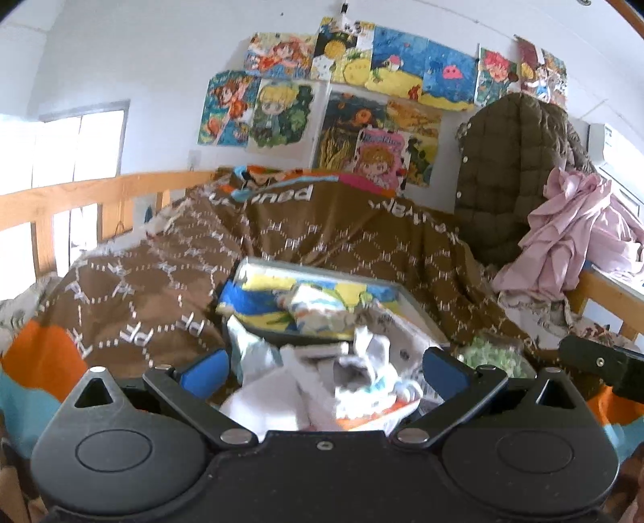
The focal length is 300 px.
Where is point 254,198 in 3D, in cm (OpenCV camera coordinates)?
(-22.0, -24.2, 88.6)

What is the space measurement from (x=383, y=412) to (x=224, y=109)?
1396mm

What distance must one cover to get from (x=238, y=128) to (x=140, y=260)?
3.414ft

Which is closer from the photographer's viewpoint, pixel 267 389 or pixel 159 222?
pixel 267 389

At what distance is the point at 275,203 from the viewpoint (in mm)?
851

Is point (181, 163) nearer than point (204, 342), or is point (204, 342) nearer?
point (204, 342)

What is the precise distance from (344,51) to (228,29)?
597 millimetres

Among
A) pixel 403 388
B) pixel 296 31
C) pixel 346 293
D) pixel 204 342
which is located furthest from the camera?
pixel 296 31

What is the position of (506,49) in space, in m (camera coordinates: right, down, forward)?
(0.955, -1.206, 1.022)

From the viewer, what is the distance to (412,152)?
4.051 ft

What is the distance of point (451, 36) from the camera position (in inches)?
40.61

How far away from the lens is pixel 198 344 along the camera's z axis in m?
0.331

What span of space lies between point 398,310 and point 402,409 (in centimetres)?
34.2

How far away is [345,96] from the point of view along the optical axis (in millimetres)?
1165

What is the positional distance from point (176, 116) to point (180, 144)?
15.3 cm

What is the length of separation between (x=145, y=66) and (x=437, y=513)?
1.847m

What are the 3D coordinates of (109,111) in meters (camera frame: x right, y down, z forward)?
(-1.210, -0.927, 1.158)

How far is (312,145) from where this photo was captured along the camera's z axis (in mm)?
1241

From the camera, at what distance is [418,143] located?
48.12 inches

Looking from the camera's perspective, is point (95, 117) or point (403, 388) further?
point (95, 117)

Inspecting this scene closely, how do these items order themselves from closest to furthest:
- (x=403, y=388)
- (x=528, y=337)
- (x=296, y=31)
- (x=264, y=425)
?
(x=264, y=425) < (x=403, y=388) < (x=528, y=337) < (x=296, y=31)

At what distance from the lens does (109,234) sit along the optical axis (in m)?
0.529

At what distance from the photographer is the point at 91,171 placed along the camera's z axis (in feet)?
4.160
